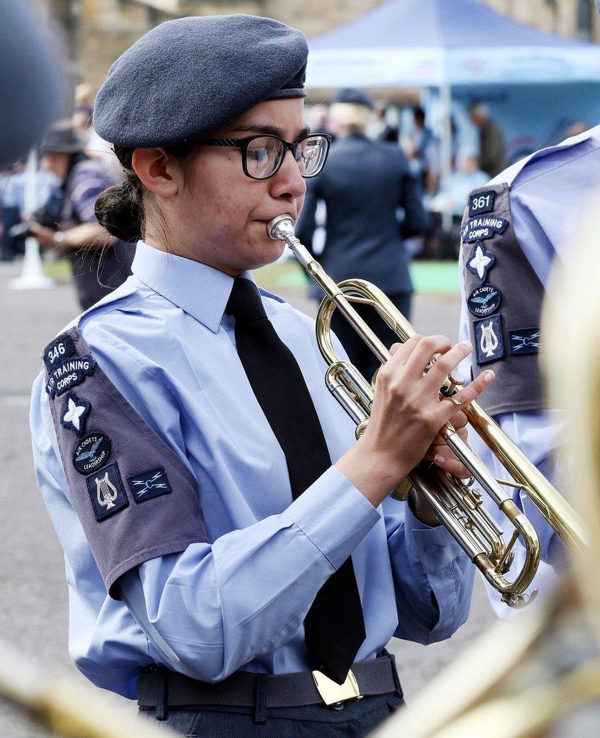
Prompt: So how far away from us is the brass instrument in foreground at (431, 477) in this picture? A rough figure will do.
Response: It's about 195 cm away.

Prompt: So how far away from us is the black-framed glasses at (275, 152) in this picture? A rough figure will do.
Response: It's about 195 cm away.

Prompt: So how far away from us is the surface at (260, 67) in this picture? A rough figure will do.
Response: It's about 192 cm away.

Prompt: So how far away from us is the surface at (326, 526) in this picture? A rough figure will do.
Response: It's about 179 cm away.

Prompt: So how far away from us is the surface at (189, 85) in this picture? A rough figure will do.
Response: It's about 191 cm away.

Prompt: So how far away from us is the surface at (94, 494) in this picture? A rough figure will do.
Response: It's about 183 cm away.

